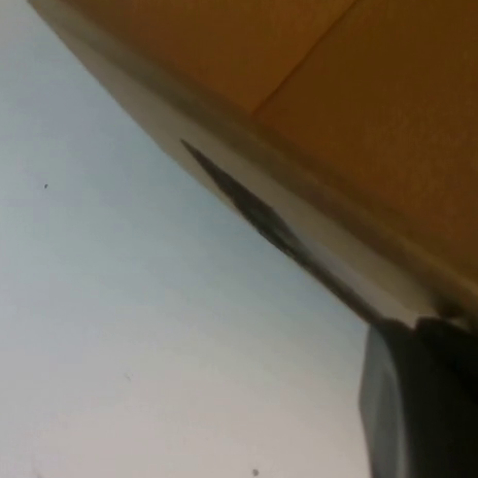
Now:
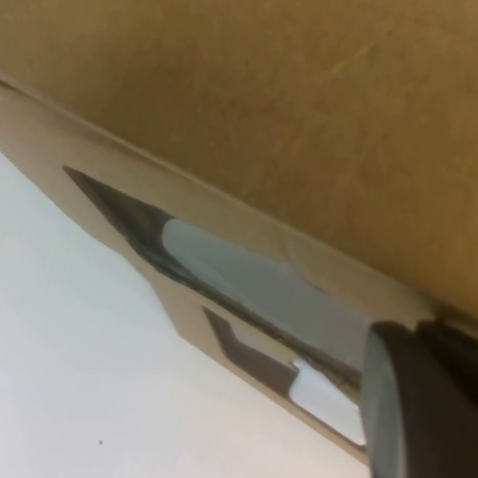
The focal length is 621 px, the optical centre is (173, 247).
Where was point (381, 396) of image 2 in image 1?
on the gripper
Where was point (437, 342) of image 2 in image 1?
on the gripper
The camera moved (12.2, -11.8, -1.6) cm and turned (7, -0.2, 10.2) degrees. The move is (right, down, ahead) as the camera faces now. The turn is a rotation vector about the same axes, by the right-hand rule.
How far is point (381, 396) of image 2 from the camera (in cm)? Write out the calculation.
Match in image 1: it moves with the camera, so can't triangulate
Estimated depth ≈ 10.1 cm
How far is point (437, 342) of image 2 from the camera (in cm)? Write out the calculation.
Match in image 1: it moves with the camera, so can't triangulate
Estimated depth ≈ 9.7 cm
